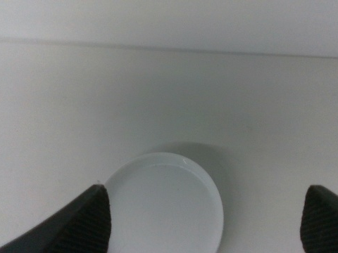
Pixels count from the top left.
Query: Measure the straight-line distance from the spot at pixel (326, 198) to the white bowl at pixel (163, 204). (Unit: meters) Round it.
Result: Approx. 0.35 m.
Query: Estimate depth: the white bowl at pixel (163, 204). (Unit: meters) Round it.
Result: Approx. 0.44 m.
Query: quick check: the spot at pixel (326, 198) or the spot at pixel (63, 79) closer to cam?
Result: The spot at pixel (326, 198).
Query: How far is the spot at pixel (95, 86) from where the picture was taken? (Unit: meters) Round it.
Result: Approx. 0.57 m.
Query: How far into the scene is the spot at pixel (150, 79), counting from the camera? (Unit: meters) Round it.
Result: Approx. 0.55 m.
